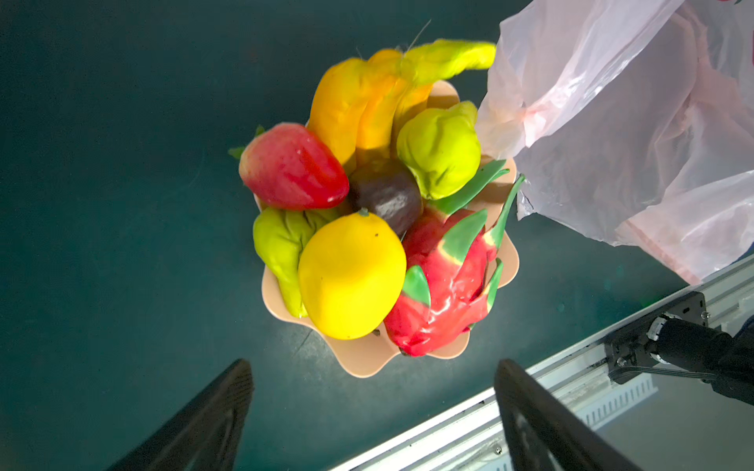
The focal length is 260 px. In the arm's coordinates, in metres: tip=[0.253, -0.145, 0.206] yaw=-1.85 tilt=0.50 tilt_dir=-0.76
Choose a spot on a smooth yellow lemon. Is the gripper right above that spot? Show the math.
Smooth yellow lemon: at (350, 277)
Spot straight below the gripper: (348, 317)
Gap right in the image ≈ 0.002 m
Gap up in the image ≈ 0.023 m
Image right, in the arm's axes = (cos(yaw), sin(yaw)) = (cos(-1.85), sin(-1.85)) = (-0.276, -0.961)
Image up, in the arm's axes = (-sin(yaw), cos(yaw)) = (0.961, -0.276)
Move = gap right · image right + gap up · image up = 0.002 · (-0.276, -0.961) + 0.023 · (0.961, -0.276) = (0.022, -0.008) m
Goal = tip + move = (0.253, -0.145) + (0.022, -0.008) = (0.275, -0.153) m
Distance to move = √(0.022² + (-0.008)²) = 0.023 m
Lined up (within 0.02 m)? 0.023 ≥ 0.02, so no
